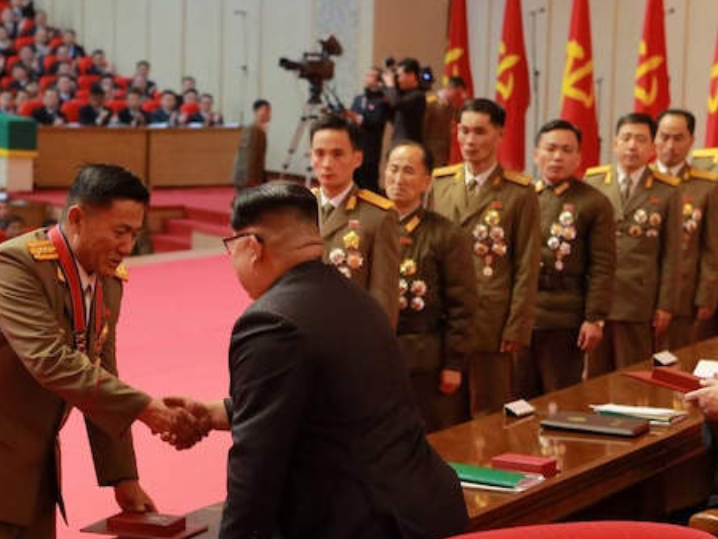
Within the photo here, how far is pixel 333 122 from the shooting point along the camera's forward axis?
153 inches

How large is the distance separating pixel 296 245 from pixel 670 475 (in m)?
1.94

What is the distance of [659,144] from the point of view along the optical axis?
5.55 meters

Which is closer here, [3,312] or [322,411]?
[322,411]

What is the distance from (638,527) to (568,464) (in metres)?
1.34

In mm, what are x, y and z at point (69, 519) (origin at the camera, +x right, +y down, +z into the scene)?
(-822, 708, 4256)

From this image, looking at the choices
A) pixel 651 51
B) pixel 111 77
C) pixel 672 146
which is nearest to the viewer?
pixel 672 146

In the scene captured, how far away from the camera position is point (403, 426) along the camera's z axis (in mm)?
2265

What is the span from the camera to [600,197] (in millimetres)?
4837

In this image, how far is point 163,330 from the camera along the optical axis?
278 inches

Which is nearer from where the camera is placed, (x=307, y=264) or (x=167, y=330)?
(x=307, y=264)

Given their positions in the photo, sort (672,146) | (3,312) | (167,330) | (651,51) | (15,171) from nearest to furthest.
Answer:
(3,312), (672,146), (167,330), (651,51), (15,171)

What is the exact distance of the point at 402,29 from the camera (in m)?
12.6

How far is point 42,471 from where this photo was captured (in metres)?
2.80

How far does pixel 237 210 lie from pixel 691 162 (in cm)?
410

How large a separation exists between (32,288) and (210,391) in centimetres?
322

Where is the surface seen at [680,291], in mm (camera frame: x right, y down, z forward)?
(1132, 79, 5346)

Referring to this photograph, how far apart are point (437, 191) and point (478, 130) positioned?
32cm

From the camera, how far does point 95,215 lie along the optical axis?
2673 millimetres

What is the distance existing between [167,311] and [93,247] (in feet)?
15.9

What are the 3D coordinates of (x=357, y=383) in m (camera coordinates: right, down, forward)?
(0.00, 0.17, 2.20)

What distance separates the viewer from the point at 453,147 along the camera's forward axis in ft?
34.6

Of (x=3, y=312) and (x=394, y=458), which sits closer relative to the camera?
(x=394, y=458)
